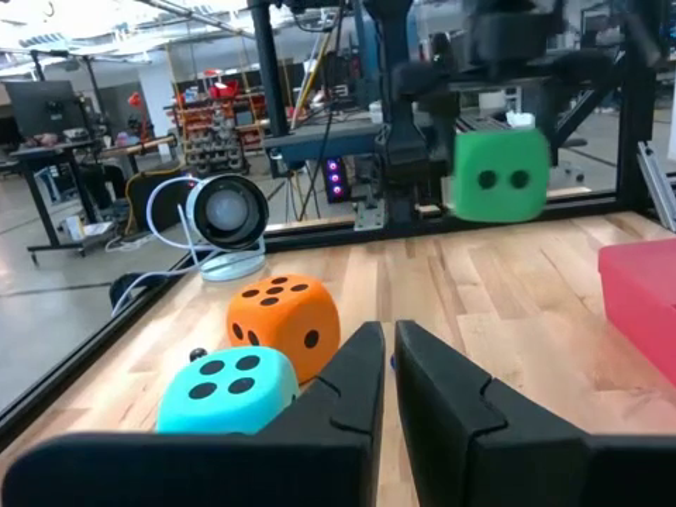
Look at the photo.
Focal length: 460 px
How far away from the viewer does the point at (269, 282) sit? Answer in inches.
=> Looks like 17.4 in.
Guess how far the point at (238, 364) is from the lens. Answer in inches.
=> It's about 12.3 in away.
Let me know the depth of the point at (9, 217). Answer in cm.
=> 525.8 cm from the camera.
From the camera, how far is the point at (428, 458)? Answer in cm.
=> It's 7.8 cm away.
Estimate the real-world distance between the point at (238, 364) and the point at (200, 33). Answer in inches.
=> Close to 196.0 in.
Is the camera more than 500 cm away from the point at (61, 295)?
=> no
